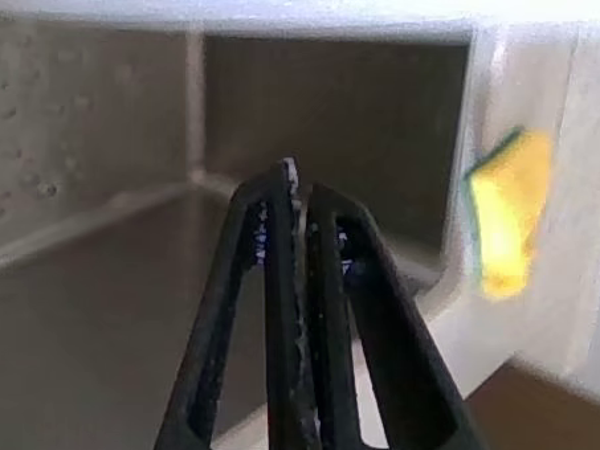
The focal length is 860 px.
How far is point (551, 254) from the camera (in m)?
0.600
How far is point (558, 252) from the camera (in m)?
0.601
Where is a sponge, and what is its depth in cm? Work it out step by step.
Position in the image: (506, 211)
Endpoints: (484, 296), (512, 128)
Span in pixels = sqrt((512 - 484)^2 + (296 - 128)^2) = 170 px
True span ≈ 10.6 cm
Depth = focal length * true span / span in pixels = 860 * 10.6 / 170 = 53.6 cm
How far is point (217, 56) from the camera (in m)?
0.582
